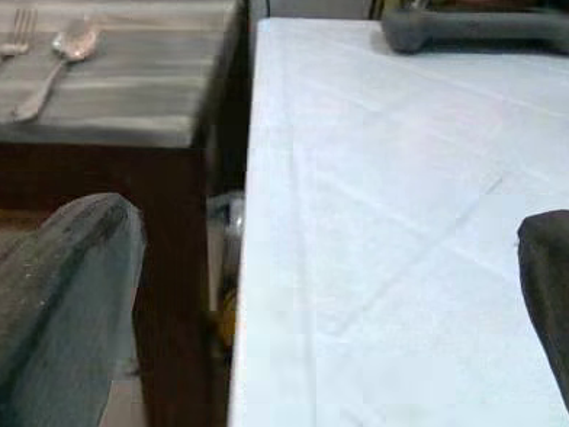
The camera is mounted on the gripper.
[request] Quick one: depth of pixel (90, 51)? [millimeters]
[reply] Looks like 516 millimeters.
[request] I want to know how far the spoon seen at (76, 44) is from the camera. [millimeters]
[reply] The depth is 516 millimeters.
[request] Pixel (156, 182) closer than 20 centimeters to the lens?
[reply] no
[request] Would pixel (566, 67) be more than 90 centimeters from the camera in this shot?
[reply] no
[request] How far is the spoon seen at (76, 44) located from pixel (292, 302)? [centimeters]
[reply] ~37.1 centimeters
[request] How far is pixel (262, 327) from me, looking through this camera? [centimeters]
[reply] About 24.5 centimeters from the camera.
